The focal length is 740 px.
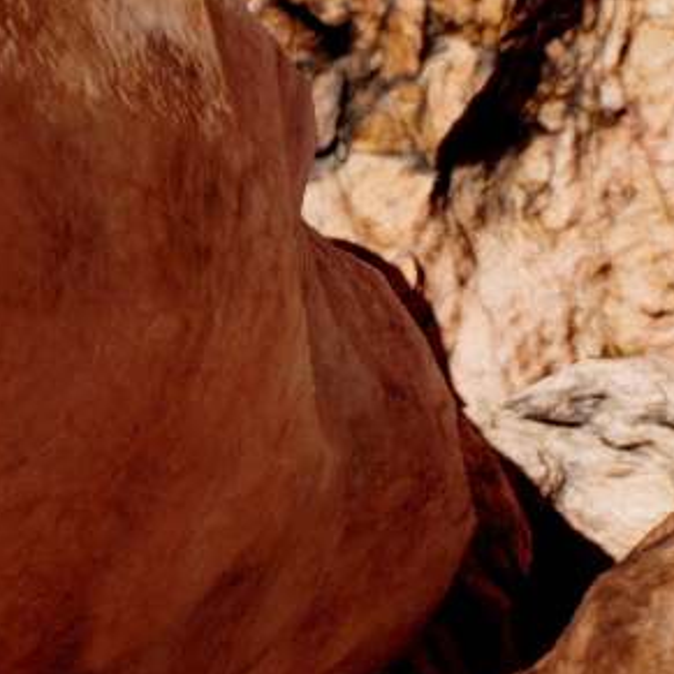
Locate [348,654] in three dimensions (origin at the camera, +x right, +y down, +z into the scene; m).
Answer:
(0.08, 2.73, 6.20)

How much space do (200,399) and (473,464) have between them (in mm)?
15313

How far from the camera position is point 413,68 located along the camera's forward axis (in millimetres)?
21542

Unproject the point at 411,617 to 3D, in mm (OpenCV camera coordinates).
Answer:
(691, 2768, 7198)

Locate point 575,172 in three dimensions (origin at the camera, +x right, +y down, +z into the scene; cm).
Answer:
(677, -467, 2335)

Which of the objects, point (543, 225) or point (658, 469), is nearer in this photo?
point (658, 469)

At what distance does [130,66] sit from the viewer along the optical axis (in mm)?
2819

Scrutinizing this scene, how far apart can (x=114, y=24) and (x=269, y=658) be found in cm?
396

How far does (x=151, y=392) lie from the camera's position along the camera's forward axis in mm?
2855

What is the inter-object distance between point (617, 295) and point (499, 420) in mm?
5922

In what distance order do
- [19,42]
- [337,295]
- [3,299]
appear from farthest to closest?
1. [337,295]
2. [19,42]
3. [3,299]

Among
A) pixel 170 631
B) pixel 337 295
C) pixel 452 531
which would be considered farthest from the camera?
pixel 452 531

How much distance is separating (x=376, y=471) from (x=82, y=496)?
3742 millimetres

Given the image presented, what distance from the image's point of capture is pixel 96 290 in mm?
2429

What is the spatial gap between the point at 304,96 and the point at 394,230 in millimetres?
17103

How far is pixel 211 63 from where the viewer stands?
3466 mm

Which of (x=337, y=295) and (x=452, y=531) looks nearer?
(x=337, y=295)

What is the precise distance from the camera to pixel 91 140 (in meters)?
2.47

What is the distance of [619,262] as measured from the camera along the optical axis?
23.5 m

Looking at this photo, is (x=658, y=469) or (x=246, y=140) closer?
(x=246, y=140)

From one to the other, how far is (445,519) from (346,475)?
2.00m

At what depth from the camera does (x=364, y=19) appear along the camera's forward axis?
69.9ft

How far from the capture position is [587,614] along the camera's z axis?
281 inches
